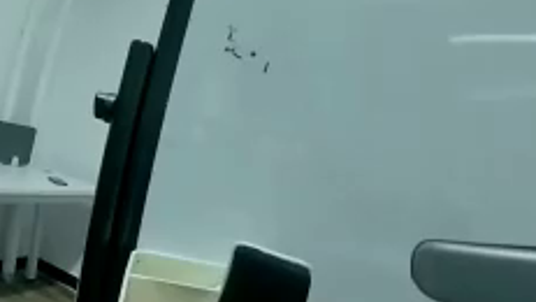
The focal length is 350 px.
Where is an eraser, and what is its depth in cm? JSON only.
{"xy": [265, 279], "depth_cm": 21.3}
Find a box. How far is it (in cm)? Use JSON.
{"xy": [163, 293], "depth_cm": 23.3}
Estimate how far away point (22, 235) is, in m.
2.17
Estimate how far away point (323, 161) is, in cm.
31.0
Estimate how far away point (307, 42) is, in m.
0.31
